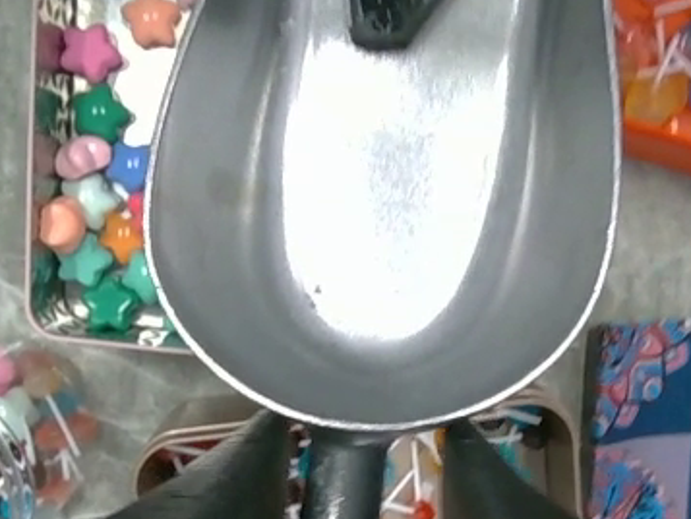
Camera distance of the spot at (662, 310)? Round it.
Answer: 36 cm.
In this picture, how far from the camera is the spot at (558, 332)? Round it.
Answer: 13 cm.
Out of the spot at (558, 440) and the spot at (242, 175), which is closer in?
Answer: The spot at (242, 175).
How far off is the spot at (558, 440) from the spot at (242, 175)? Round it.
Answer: 23 cm.
